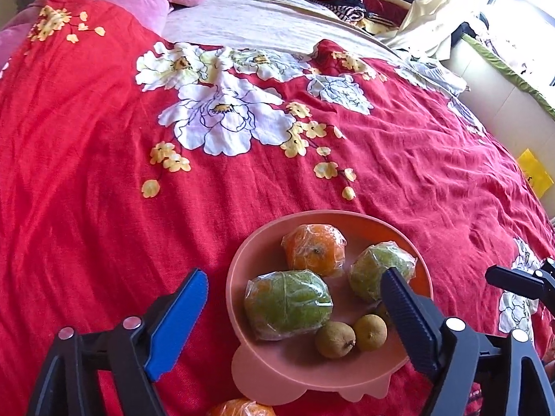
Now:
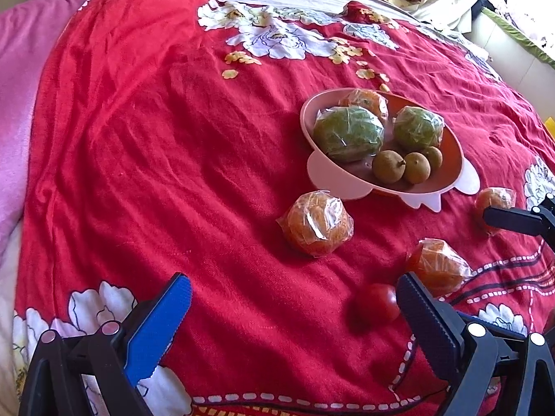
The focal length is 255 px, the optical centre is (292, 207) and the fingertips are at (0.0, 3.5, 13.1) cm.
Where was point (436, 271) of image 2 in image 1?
out of view
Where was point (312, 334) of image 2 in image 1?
out of view
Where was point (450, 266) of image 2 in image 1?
out of view
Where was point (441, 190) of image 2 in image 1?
[392, 369]
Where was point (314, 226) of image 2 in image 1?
out of view
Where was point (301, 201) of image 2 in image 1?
out of view
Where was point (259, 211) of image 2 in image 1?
[185, 405]
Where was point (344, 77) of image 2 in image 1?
[297, 181]
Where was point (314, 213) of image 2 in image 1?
out of view
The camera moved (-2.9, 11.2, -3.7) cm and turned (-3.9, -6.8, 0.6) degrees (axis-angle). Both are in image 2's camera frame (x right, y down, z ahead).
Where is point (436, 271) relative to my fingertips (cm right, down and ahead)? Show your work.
Same point in image 1: out of view, so can't triangulate
Depth ≈ 13.3 cm
Right of the camera ≈ 8.7 cm
Down from the camera ≈ 3.9 cm
From the fingertips = (right, down, depth) − fingertips = (8.7, 3.9, 13.3) − (0.0, 3.5, 13.1) = (8.7, 0.4, 0.2) cm
Between the fingers? no
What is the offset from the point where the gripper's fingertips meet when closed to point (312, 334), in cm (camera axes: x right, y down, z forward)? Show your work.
Same point in image 1: out of view, so can't triangulate
Depth ≈ 12.4 cm
Right of the camera ≈ 1.1 cm
Down from the camera ≈ 6.8 cm
From the fingertips = (right, down, depth) − fingertips = (1.1, 6.8, 12.4) − (0.0, 3.5, 13.1) = (1.1, 3.3, -0.7) cm
Between the fingers? no
